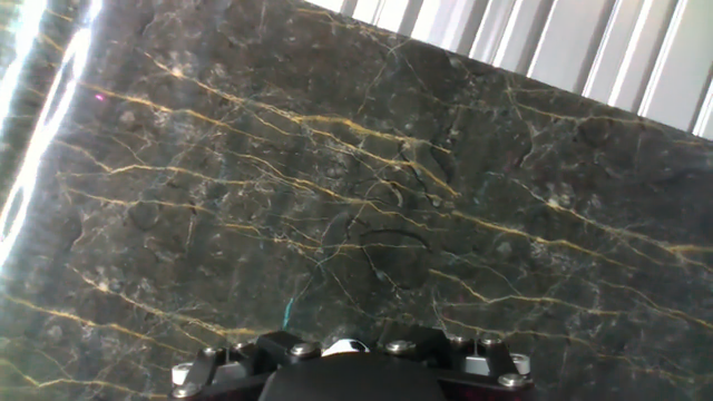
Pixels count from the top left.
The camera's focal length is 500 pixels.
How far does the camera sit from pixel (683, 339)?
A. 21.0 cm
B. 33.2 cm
B
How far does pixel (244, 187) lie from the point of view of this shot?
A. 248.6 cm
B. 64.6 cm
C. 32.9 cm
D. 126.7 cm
C
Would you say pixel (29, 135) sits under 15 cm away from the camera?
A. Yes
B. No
B
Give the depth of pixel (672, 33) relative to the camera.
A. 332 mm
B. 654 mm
A
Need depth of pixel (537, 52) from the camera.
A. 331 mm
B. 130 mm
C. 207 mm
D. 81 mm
A
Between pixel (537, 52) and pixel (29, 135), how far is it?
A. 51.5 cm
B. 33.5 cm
B
